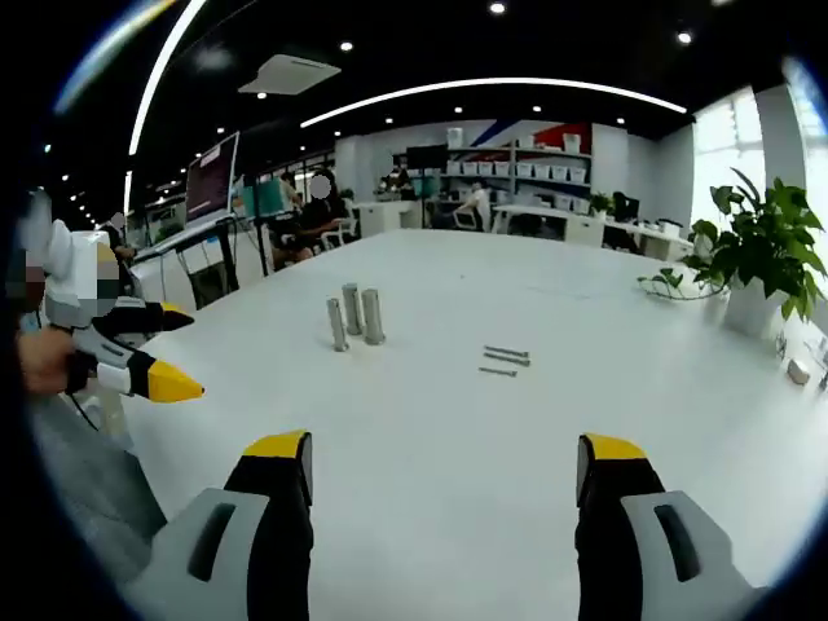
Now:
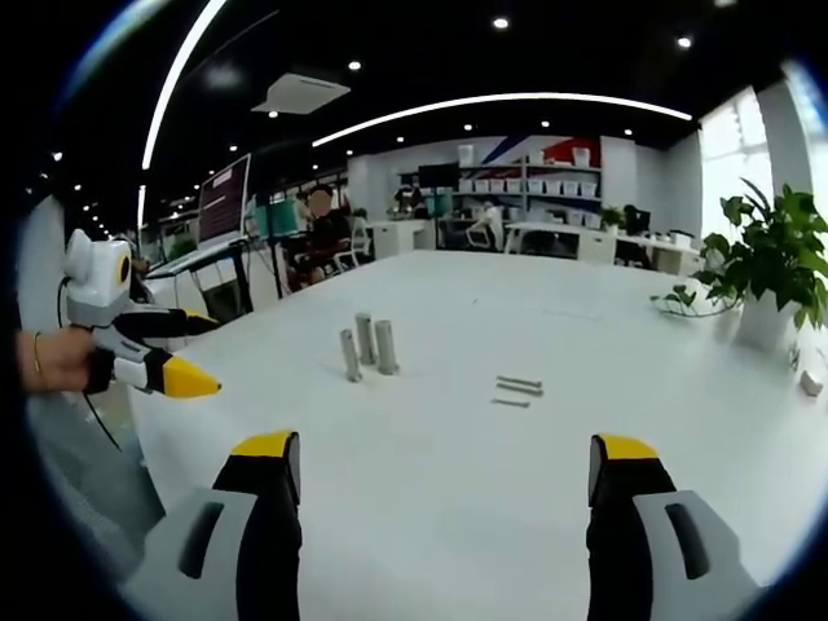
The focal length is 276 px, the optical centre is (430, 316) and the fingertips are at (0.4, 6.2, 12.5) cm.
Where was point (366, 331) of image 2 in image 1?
[353, 301]
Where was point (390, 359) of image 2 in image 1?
[376, 328]
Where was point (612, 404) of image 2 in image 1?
[599, 378]
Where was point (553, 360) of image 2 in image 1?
[540, 335]
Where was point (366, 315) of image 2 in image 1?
[353, 285]
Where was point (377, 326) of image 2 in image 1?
[363, 296]
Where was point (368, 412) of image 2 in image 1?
[355, 381]
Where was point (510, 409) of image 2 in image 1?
[497, 379]
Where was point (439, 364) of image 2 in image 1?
[426, 334]
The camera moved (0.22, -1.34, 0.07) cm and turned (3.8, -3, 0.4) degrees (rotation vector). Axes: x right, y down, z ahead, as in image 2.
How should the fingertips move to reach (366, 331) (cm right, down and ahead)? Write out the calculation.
Match in image 1: (353, 301)
Lens distortion: too large to triangulate
Estimated depth ≈ 33.8 cm
Right of the camera ≈ -8.0 cm
Down from the camera ≈ 1.9 cm
Offset = (right, down, depth) − fingertips = (-8.0, 1.9, 33.8) − (0.4, 6.2, 12.5) = (-8.4, -4.3, 21.3) cm
Would closing now pinch that exact spot? no
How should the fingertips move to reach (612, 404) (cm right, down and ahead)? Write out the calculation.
Match in image 1: (599, 378)
Lens distortion: too large to triangulate
Estimated depth ≈ 24.1 cm
Right of the camera ≈ 19.8 cm
Down from the camera ≈ 9.5 cm
Offset = (right, down, depth) − fingertips = (19.8, 9.5, 24.1) − (0.4, 6.2, 12.5) = (19.4, 3.3, 11.6) cm
Would closing now pinch that exact spot? no
